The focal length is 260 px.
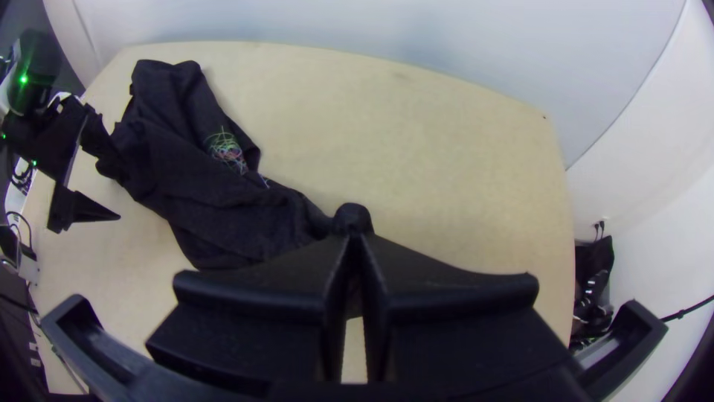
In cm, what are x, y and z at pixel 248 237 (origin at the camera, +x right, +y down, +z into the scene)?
(-11.1, 6.8, 23.9)

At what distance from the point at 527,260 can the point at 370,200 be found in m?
0.215

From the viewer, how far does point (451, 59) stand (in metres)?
0.455

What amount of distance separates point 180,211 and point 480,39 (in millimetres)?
553

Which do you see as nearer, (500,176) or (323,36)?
(500,176)

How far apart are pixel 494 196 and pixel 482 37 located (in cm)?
30.6

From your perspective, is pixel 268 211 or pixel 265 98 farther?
pixel 265 98

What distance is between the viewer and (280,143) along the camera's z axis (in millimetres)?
320

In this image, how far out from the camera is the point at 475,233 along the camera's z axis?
0.888 ft

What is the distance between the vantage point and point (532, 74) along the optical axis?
1.364ft

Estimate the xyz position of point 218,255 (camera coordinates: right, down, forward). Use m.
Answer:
(-0.145, 0.088, 0.227)

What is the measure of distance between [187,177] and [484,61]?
0.540m

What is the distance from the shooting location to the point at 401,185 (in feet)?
0.978

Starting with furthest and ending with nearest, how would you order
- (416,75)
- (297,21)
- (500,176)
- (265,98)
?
1. (297,21)
2. (416,75)
3. (265,98)
4. (500,176)

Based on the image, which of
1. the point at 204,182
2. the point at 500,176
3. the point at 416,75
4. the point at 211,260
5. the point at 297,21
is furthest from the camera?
the point at 297,21

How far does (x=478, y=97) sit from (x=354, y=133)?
0.770 feet

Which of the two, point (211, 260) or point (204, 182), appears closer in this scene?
point (211, 260)

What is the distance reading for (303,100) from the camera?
0.362 m

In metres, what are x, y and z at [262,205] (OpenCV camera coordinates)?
(-0.099, 0.036, 0.254)

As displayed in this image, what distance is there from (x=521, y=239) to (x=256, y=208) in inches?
12.52

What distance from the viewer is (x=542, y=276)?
0.240 meters

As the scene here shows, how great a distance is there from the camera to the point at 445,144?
1.095 ft

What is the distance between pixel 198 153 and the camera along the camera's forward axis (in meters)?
0.258
